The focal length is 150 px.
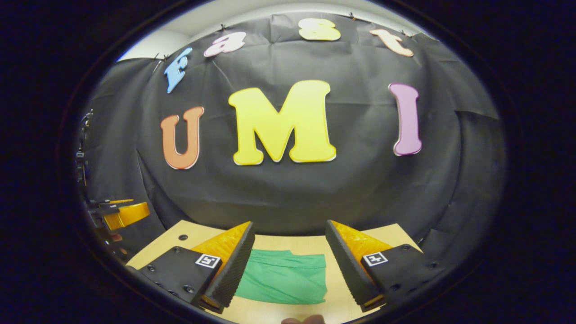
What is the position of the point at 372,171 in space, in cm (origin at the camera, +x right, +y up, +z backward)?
(29.9, -2.2, -45.3)

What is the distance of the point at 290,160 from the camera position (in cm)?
47.9

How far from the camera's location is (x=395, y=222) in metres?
0.506

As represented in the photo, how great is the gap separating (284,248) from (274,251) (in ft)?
0.148

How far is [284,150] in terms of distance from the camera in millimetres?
473

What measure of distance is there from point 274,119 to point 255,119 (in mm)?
66

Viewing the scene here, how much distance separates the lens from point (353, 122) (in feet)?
1.412

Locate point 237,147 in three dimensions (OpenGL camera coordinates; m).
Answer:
(-0.183, 0.073, -0.491)

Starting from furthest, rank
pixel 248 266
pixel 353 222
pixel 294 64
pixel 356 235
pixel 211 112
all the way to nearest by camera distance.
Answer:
pixel 353 222, pixel 211 112, pixel 294 64, pixel 248 266, pixel 356 235

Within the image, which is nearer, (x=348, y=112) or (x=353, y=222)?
(x=348, y=112)

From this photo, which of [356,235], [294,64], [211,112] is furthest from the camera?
[211,112]

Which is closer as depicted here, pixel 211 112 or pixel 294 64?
pixel 294 64

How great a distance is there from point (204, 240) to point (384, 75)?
1.110m

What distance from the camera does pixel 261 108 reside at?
454 millimetres

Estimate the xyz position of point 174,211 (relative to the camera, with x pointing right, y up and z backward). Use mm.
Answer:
(-651, -295, -594)

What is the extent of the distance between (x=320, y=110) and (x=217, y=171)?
17.60 inches

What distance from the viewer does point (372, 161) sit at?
1.457 ft

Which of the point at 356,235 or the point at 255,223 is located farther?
the point at 255,223

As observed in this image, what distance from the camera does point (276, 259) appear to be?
40.1 centimetres

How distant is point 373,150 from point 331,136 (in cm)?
16.0

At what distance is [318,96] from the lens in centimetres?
42.9

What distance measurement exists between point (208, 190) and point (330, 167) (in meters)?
0.485

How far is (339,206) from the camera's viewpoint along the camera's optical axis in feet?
1.644
